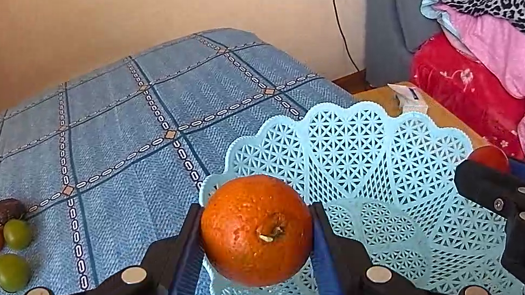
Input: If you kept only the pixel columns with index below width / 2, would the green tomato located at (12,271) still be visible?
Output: yes
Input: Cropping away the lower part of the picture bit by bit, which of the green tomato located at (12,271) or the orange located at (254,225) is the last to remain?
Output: the orange
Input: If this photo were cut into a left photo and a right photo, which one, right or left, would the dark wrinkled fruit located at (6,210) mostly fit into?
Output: left
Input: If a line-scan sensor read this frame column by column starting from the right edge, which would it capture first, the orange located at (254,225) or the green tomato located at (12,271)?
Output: the orange
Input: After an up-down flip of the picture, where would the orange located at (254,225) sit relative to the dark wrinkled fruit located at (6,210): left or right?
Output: right
